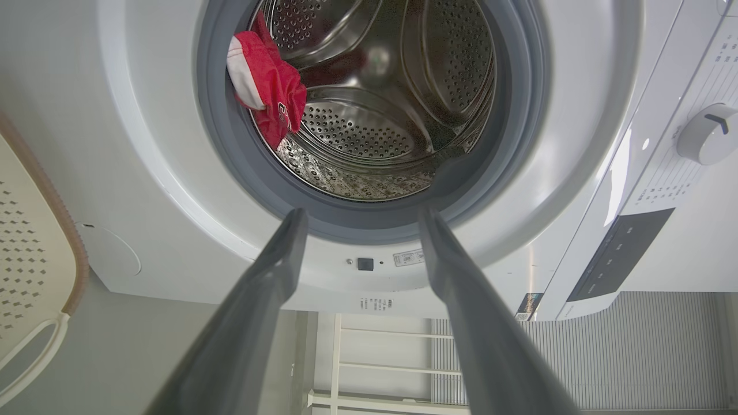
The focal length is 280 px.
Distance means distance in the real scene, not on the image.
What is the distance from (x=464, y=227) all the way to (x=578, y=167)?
0.454 feet

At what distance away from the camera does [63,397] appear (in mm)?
424

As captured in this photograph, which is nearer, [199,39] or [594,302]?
[199,39]

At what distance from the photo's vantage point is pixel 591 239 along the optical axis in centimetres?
34.0

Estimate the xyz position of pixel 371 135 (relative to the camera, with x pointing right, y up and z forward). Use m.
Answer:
(0.011, 0.167, 0.717)

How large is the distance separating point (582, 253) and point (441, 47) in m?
0.452

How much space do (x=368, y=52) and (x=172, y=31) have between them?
0.416 meters

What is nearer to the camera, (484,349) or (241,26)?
(484,349)

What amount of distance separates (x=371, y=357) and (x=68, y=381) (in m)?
2.233

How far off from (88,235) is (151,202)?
15.0 cm

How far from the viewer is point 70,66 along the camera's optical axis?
0.864 ft

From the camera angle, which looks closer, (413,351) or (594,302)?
(594,302)

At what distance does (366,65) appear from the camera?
2.017ft

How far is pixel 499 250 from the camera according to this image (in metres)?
0.363

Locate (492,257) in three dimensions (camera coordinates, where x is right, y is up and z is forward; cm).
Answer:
(16.1, -7.3, 36.7)

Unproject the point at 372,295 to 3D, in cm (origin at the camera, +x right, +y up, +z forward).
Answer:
(0.7, -13.8, 41.8)

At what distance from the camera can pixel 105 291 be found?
50.7 cm

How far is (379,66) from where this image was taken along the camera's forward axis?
61.5 cm

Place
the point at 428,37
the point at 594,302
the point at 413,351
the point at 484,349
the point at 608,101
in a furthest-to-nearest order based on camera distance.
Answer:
the point at 413,351 > the point at 428,37 > the point at 594,302 > the point at 608,101 > the point at 484,349

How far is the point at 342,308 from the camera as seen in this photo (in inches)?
17.42

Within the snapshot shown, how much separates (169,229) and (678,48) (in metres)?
0.574

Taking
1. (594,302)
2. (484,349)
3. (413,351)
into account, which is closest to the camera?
(484,349)

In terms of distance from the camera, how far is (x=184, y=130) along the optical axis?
1.039ft
